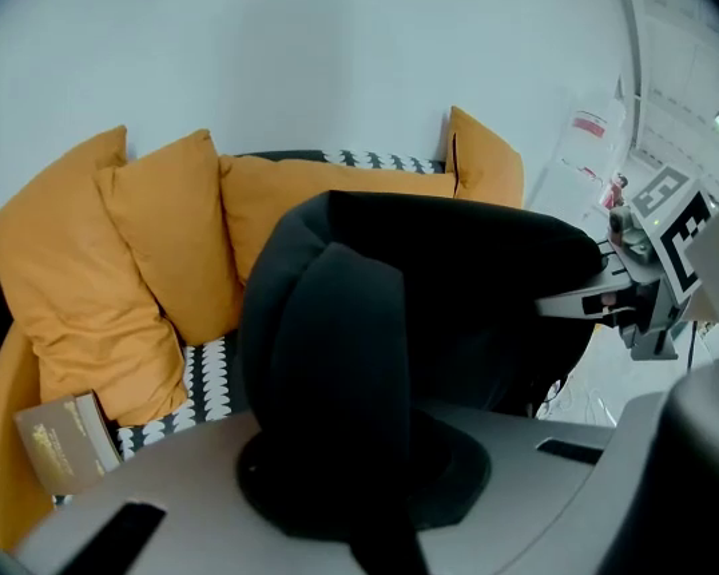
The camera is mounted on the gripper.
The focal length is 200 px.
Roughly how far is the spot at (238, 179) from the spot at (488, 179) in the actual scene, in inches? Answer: ~22.7 inches
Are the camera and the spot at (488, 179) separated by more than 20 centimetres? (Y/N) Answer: Y
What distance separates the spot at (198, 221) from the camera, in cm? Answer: ~23.8 centimetres
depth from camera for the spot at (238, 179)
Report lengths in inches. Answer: ~10.0 inches
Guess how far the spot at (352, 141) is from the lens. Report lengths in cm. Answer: ~40.6 centimetres
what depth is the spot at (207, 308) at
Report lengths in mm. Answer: ~297 millimetres
